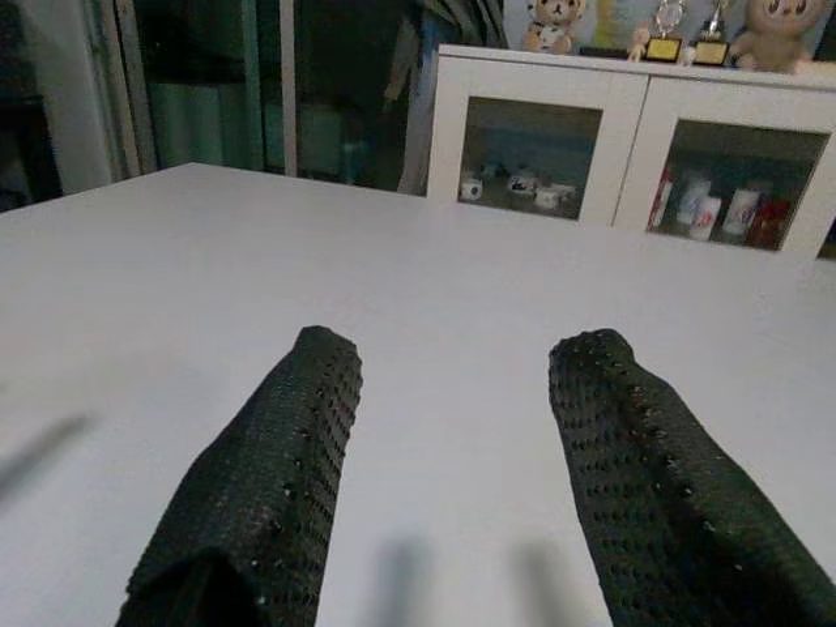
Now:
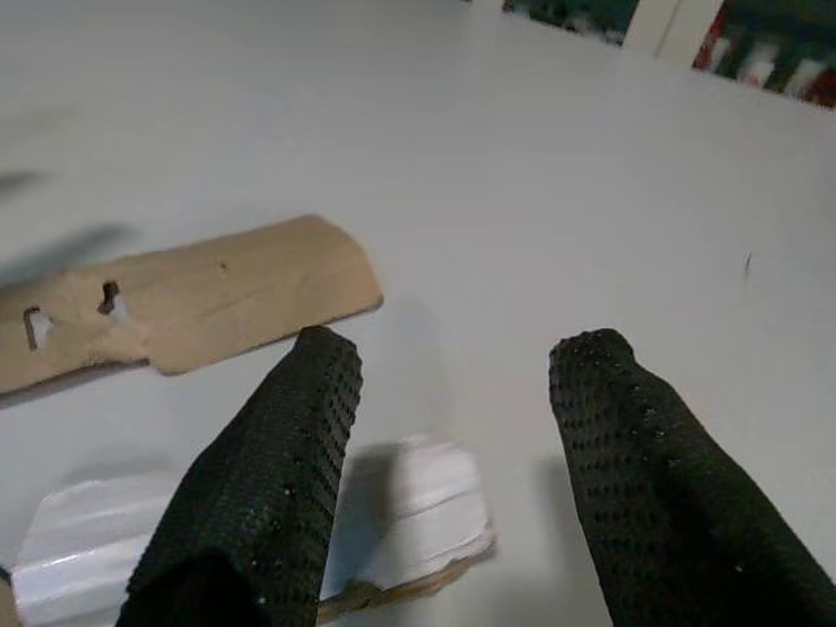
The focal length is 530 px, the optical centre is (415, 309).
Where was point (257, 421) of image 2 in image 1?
on the gripper
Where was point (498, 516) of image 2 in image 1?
out of view
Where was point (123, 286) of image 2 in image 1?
out of view
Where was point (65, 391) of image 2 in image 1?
out of view
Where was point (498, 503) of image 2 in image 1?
out of view
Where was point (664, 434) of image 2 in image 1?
on the gripper
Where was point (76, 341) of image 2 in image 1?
out of view
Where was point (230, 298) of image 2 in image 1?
out of view
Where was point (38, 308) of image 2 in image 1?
out of view
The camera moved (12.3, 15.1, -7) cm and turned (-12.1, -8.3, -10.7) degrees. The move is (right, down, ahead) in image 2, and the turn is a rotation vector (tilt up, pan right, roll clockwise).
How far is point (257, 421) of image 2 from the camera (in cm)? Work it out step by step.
Match in image 1: it moves with the camera, so can't triangulate
Estimated depth ≈ 6.8 cm
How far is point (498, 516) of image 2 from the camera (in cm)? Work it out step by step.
Match in image 1: out of view, so can't triangulate
Estimated depth ≈ 13.3 cm
